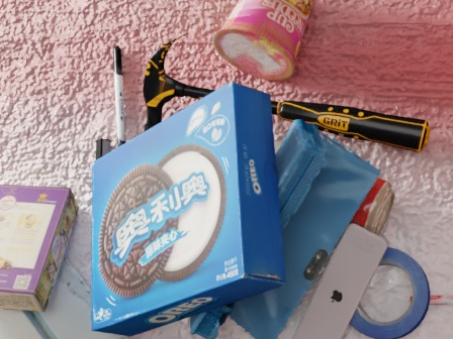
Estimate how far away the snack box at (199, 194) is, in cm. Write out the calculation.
Opposite edges: (264, 93), (95, 330)
Physical span ≈ 29.0 cm
Span in pixels = √((264 − 95)² + (330 − 93)²) = 291 px
Focal length ≈ 930 px
Depth = focal length × physical span ÷ span in pixels = 930 × 29.0 ÷ 291 = 92.7 cm
